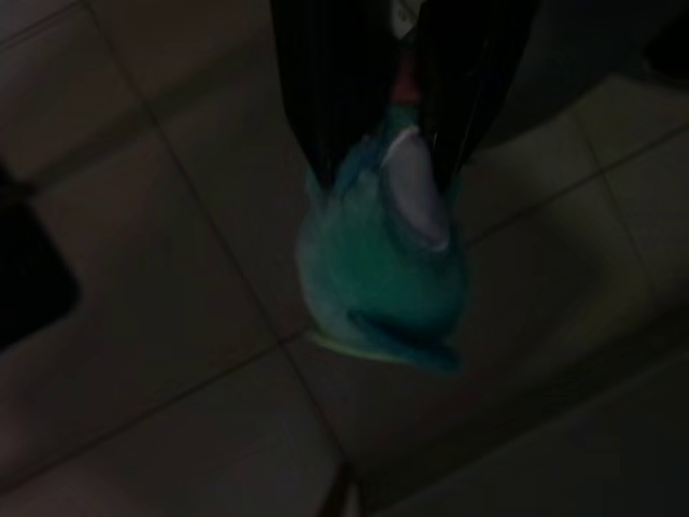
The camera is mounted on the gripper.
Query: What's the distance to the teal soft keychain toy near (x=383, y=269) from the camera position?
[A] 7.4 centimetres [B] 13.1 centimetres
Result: A
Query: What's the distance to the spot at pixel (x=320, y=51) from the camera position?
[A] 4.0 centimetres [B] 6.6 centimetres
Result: B
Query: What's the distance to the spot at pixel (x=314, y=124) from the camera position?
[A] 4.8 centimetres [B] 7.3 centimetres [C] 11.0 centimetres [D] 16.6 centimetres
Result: B
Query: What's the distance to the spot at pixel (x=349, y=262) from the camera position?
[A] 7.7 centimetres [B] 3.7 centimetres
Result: A
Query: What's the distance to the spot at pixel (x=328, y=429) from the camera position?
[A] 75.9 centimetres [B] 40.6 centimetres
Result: A
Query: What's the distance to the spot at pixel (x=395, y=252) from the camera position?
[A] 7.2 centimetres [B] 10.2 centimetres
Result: A
